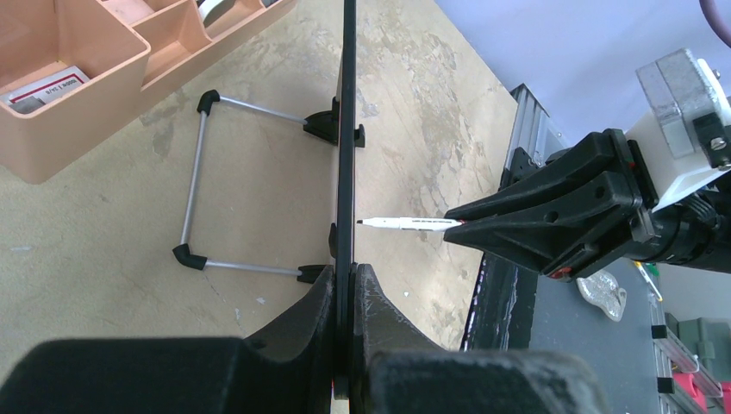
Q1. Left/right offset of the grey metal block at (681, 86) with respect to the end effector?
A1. Something like 0.161 m to the right.

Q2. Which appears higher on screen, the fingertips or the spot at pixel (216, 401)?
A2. In the camera image, the fingertips appear higher than the spot at pixel (216, 401).

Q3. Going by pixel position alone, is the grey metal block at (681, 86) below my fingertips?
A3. No.

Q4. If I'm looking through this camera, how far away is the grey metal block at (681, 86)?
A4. 0.180 m, roughly.

